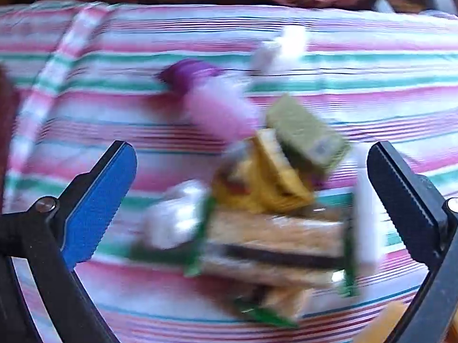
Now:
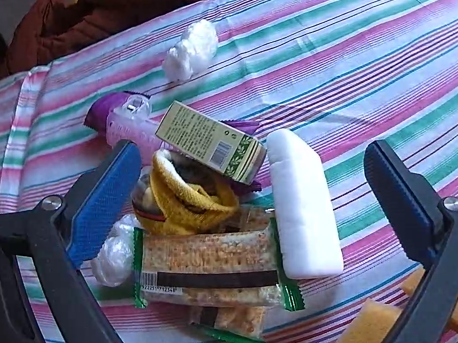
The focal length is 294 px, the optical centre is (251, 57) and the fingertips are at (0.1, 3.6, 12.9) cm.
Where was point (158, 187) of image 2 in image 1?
[256, 162]
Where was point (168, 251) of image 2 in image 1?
[241, 225]
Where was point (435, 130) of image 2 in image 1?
out of view
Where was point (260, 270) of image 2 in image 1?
[332, 256]
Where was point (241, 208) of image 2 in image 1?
[310, 201]
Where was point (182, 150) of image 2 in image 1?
[289, 135]
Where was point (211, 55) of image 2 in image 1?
[298, 60]
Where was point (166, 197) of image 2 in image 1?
[260, 173]
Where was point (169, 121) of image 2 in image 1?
[284, 106]
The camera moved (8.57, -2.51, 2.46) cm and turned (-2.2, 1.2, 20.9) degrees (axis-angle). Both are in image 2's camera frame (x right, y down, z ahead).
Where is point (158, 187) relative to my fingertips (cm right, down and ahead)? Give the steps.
Same point in image 1: (256, 162)
Lens distortion: too large to triangulate
Depth ~ 17.5 cm
Right of the camera ~ -6.2 cm
Down from the camera ~ 8.6 cm
Offset = (right, down, depth) - fingertips = (-6.2, 8.6, 17.5) - (0.1, 3.6, 12.9) = (-6.3, 5.0, 4.6) cm
Is that point where the fingertips would close? no
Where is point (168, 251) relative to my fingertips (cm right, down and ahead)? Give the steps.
Same point in image 1: (241, 225)
Lens distortion: too large to triangulate
Depth ~ 15.8 cm
Right of the camera ~ -5.5 cm
Down from the camera ~ 12.9 cm
Offset = (right, down, depth) - fingertips = (-5.5, 12.9, 15.8) - (0.1, 3.6, 12.9) = (-5.6, 9.3, 2.9) cm
Is that point where the fingertips would close? no
